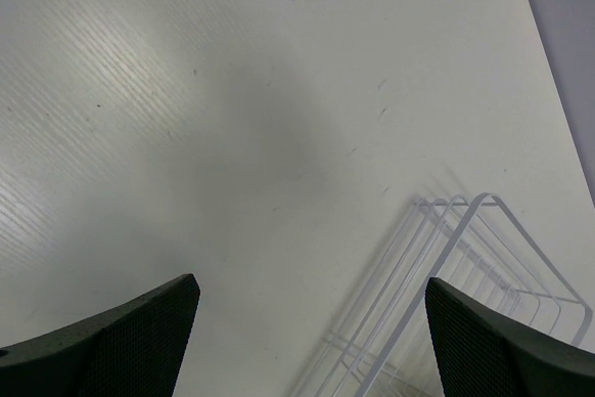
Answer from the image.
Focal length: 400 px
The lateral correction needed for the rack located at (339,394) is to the right.
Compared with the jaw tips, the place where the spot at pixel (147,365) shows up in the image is lower.
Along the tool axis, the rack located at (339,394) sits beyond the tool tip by 7.7 cm.
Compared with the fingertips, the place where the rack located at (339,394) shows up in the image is lower.
